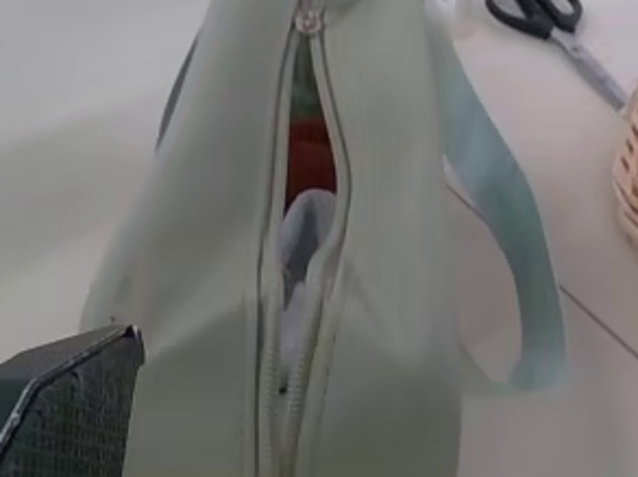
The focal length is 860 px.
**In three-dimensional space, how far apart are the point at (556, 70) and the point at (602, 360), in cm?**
23.4 centimetres.

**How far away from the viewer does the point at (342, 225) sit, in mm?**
226 millimetres.

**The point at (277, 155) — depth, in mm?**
218 millimetres.

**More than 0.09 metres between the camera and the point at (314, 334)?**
Yes.

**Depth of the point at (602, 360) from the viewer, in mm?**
377 millimetres.

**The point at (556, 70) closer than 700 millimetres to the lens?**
Yes.

